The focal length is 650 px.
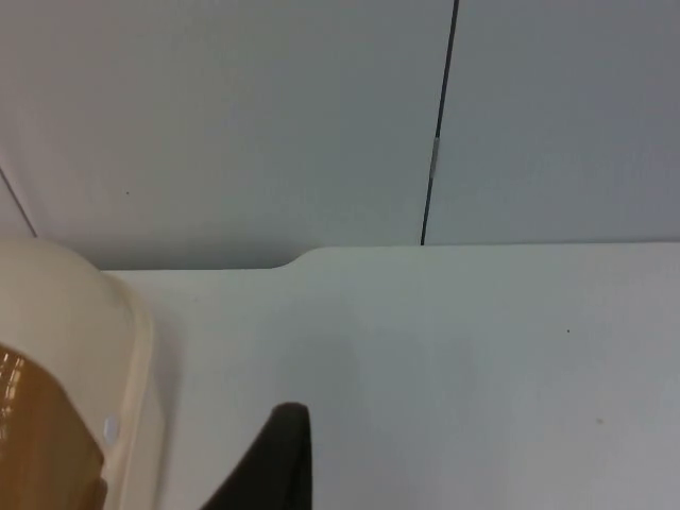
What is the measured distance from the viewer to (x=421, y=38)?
498 mm

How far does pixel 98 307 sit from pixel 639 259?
52.4cm

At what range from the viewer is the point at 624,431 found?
0.544 metres

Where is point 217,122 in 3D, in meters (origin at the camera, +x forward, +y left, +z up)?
(0.558, 0.104, 0.130)

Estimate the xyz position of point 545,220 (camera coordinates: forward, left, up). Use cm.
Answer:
(65.7, -20.9, 5.4)

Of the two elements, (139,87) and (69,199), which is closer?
(139,87)

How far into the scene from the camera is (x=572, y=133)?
570 mm

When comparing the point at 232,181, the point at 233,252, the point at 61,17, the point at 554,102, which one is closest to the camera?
the point at 61,17

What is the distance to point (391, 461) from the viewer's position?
1.743 feet

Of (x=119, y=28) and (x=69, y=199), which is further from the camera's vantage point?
(x=69, y=199)

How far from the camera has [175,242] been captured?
67.9cm

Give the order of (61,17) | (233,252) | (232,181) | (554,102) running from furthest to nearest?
(233,252) → (232,181) → (554,102) → (61,17)

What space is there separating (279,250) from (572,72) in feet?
1.081

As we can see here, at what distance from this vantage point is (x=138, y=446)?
431mm

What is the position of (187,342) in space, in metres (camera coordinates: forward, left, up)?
(0.611, 0.142, -0.065)

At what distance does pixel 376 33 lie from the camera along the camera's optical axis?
494mm

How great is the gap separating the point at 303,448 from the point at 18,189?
0.611m

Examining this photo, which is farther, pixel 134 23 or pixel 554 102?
pixel 554 102

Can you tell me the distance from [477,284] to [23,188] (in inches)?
17.61

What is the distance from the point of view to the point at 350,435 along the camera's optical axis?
54.7 centimetres

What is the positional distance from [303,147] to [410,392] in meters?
0.238

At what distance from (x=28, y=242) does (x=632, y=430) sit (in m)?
0.482

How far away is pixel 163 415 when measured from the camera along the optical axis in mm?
532
